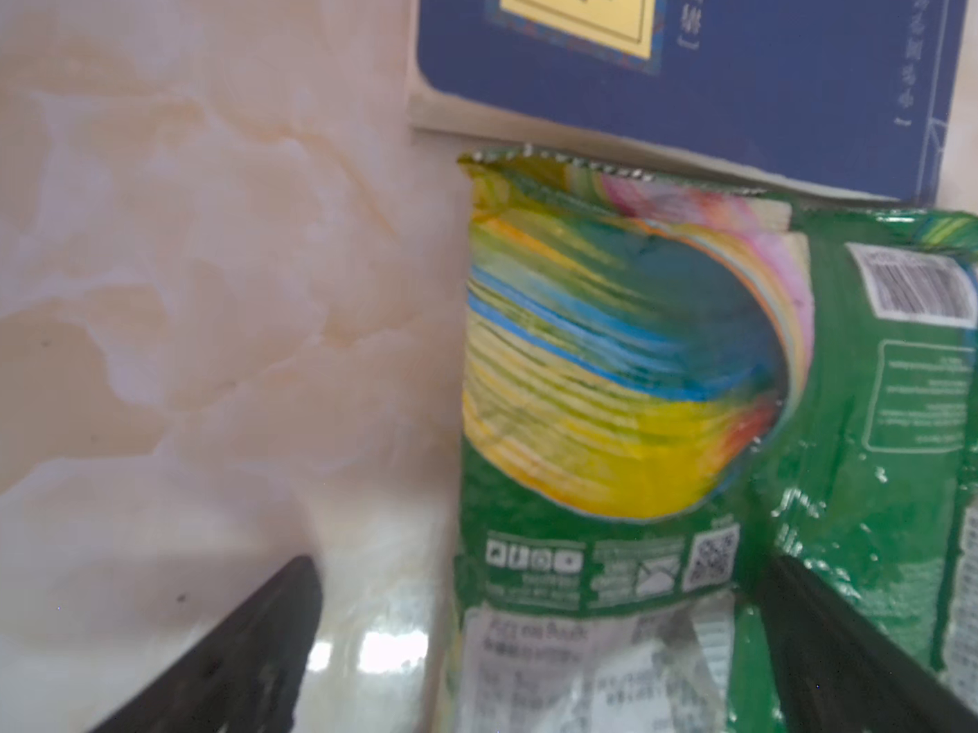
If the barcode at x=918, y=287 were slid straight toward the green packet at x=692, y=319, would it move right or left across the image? left
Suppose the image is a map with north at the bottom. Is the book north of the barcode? no
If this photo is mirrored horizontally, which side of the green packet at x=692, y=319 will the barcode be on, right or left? left
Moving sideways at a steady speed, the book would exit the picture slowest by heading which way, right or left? left
